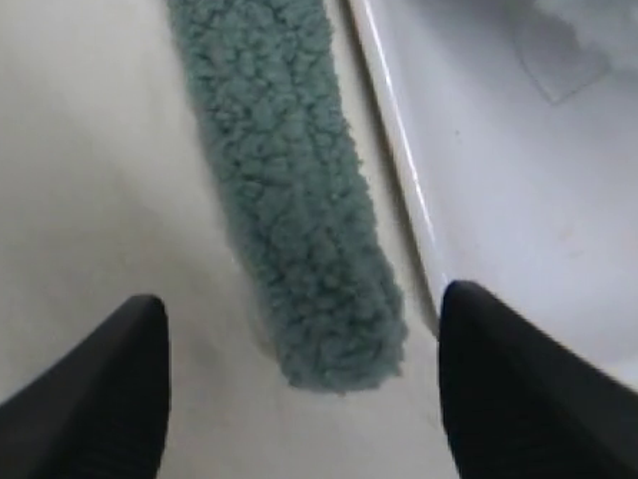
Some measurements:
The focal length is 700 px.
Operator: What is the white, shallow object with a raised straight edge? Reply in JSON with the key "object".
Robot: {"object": "tray"}
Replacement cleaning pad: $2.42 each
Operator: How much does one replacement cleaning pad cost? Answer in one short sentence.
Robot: One replacement cleaning pad costs $2.42.
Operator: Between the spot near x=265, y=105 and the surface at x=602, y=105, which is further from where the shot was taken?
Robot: The surface at x=602, y=105
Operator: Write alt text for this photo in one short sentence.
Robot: A fuzzy grey-green strip lies on a pale surface beside a white object, with dark gripper fingers in the foreground.
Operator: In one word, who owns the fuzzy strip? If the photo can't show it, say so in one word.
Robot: Unknown
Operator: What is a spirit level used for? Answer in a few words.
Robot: Checking whether a surface is level
